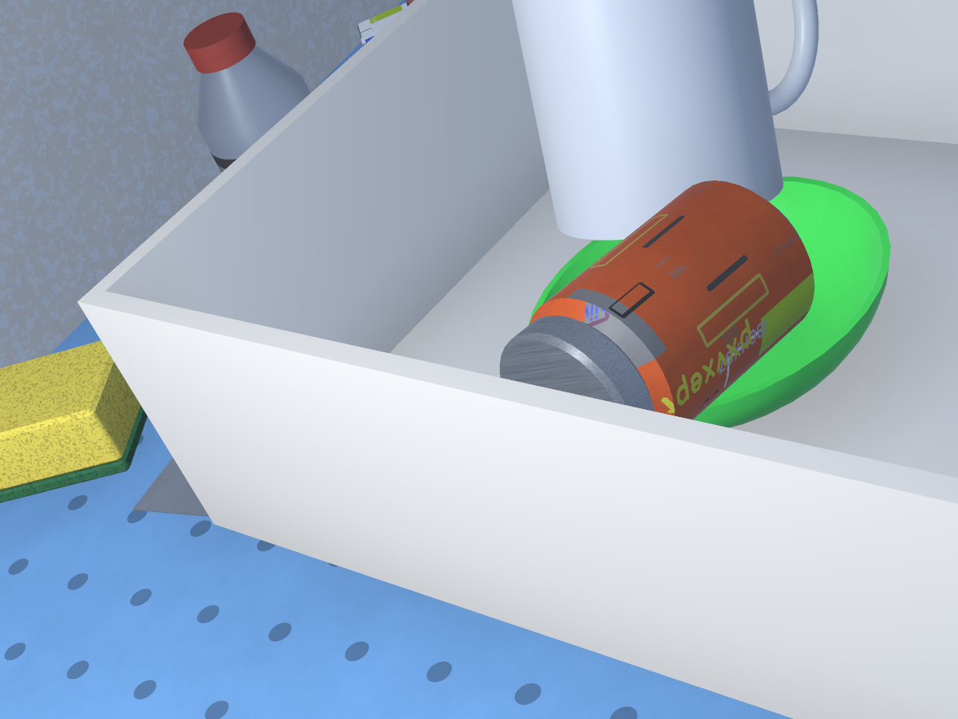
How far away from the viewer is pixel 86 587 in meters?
0.82

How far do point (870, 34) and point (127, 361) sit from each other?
0.33 m

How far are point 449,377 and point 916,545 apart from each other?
16.8cm

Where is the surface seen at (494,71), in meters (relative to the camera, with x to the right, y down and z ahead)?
(0.007, -0.130, 0.890)

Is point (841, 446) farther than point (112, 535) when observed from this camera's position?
No

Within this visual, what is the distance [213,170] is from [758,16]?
2.208ft

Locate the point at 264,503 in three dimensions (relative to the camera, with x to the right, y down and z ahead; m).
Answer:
(-0.084, 0.056, 0.775)

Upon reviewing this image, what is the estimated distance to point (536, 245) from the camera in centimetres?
89.4

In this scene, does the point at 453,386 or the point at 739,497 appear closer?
the point at 739,497

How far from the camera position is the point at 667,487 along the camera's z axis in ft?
1.89

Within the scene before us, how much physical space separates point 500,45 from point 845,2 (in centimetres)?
16.0

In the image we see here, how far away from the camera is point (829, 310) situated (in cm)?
76.4

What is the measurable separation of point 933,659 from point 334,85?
0.39 meters

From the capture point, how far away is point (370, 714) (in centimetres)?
69.8

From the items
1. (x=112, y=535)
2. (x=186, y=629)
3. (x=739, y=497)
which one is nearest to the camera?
(x=739, y=497)

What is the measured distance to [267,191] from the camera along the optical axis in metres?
0.81

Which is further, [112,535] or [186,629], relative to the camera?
[112,535]

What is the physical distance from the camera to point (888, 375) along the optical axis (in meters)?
0.73

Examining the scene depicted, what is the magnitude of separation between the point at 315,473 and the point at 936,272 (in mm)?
253

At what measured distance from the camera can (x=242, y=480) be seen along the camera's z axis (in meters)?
0.77

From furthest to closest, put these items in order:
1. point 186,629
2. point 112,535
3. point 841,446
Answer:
1. point 112,535
2. point 186,629
3. point 841,446

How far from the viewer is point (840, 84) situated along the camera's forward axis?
2.791ft

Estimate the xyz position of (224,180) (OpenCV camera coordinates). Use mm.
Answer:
(-102, -71, 792)
